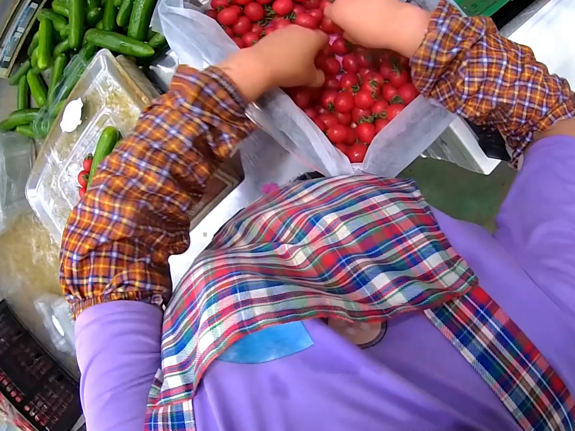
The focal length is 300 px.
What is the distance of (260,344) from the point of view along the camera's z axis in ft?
0.540

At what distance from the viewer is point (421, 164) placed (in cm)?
116.4

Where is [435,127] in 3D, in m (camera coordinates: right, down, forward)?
(0.164, -0.100, 0.293)

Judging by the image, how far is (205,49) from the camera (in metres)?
0.299

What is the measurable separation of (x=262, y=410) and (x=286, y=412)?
0.014m

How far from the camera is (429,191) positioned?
47.68 inches

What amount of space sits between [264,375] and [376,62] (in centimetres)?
38.7

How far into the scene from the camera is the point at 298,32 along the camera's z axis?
281 millimetres

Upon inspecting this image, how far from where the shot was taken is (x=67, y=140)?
38.5 centimetres

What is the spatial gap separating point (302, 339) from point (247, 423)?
0.061 m

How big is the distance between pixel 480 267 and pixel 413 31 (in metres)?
0.225

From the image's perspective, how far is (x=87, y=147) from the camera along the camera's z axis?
394 millimetres

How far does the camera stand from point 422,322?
0.527 feet

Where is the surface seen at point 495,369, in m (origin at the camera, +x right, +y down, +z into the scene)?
(0.120, 0.090, 0.124)

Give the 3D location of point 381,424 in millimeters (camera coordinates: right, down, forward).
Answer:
(48, 111, 123)

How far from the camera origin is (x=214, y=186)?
46.9cm
